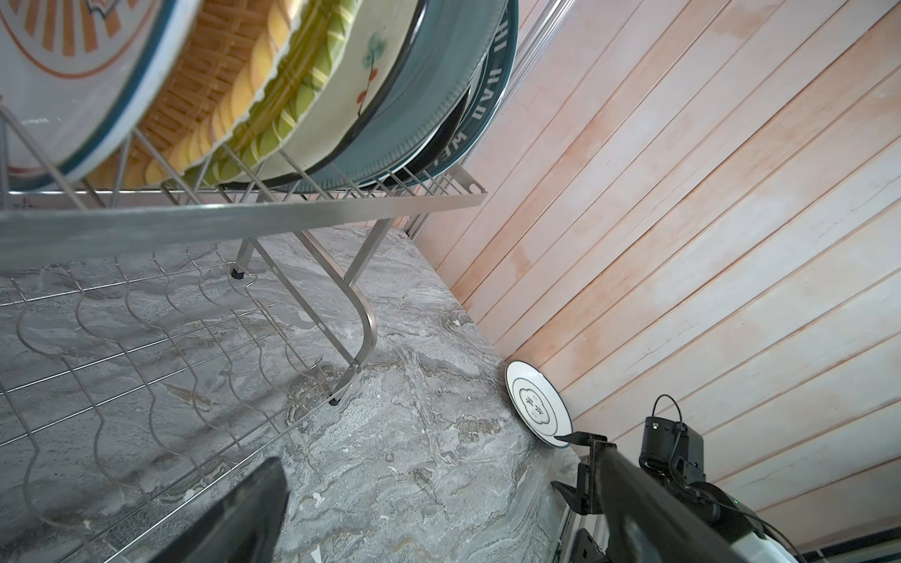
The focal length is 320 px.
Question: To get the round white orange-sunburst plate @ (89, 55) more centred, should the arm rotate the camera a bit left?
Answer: yes

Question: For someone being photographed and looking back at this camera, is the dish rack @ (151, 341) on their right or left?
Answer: right

